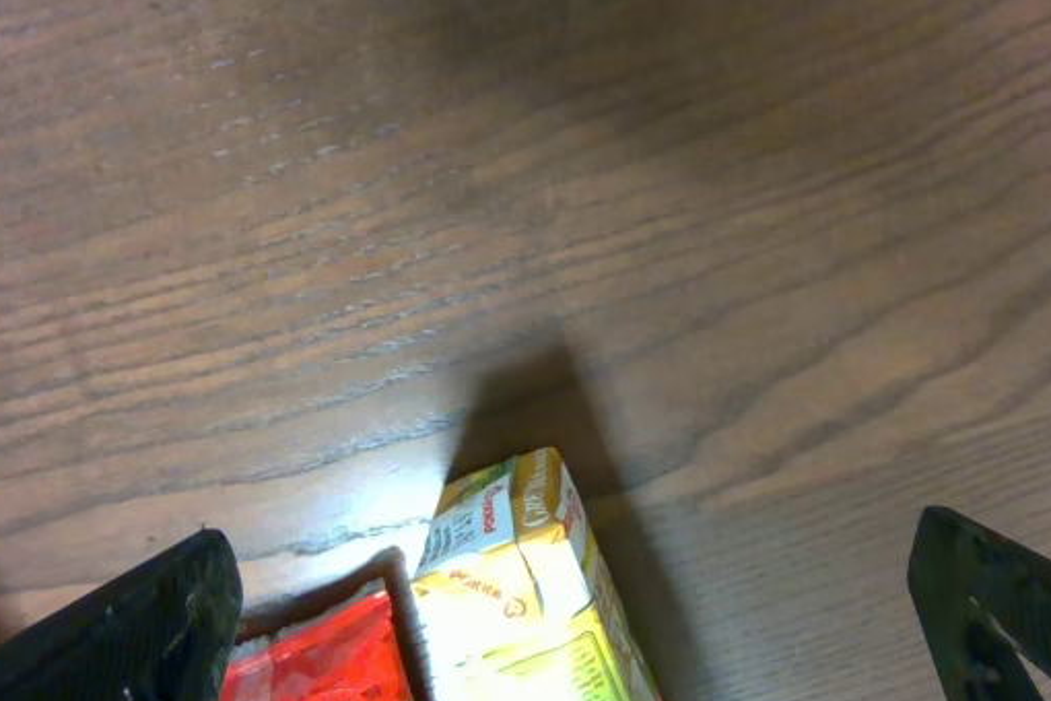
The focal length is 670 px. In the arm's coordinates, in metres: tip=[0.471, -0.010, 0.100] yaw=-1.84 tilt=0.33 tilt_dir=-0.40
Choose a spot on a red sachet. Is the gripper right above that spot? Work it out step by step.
Red sachet: pixel (328, 664)
Going straight down, the gripper lands at: (543, 416)
Error right in the image ≈ -0.062 m
Error up in the image ≈ -0.069 m
Image right, in the arm's axes = (cos(yaw), sin(yaw)) = (cos(-1.84), sin(-1.84)) = (-0.266, -0.964)
Image up, in the arm's axes = (-sin(yaw), cos(yaw)) = (0.964, -0.266)
Move = error right × image right + error up × image up = -0.062 × (-0.266, -0.964) + (-0.069) × (0.964, -0.266) = (-0.050, 0.078) m
Goal = tip + move = (0.471, -0.010) + (-0.050, 0.078) = (0.421, 0.068) m
Distance to move = √((-0.050)² + 0.078²) = 0.093 m
Lined up (within 0.02 m)? 0.093 ≥ 0.02, so no
